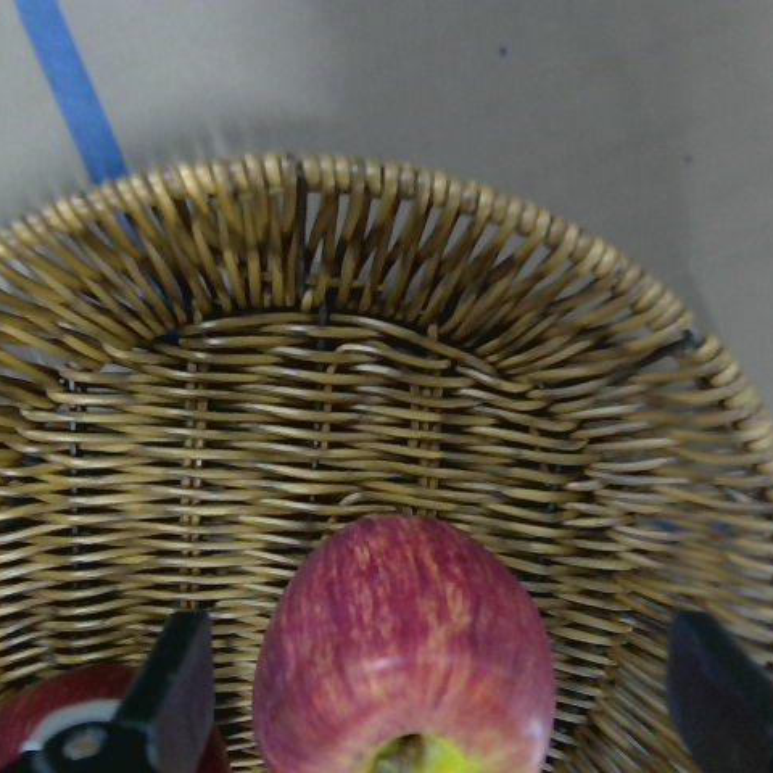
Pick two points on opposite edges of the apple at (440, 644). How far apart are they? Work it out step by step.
True size ≈ 6.9 cm
Endpoints: (263, 644), (548, 644)
Size in pixels = 548 - 263 = 285 px
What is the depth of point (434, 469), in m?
0.209
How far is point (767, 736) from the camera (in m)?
0.100
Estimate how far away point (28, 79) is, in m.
0.180
